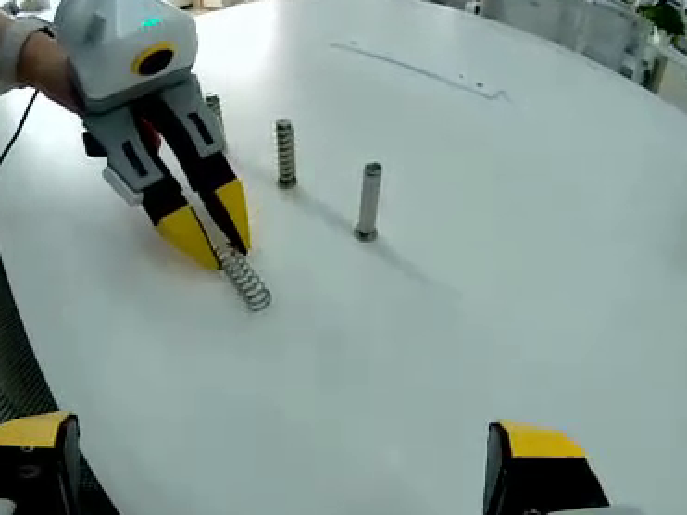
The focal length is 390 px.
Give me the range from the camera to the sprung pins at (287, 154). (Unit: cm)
29.5
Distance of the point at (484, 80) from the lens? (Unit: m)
0.530
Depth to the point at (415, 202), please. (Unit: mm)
317
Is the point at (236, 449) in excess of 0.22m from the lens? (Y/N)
N
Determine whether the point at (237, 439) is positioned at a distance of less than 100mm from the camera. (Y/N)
N
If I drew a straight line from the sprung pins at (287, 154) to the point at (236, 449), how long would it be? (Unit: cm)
21.4
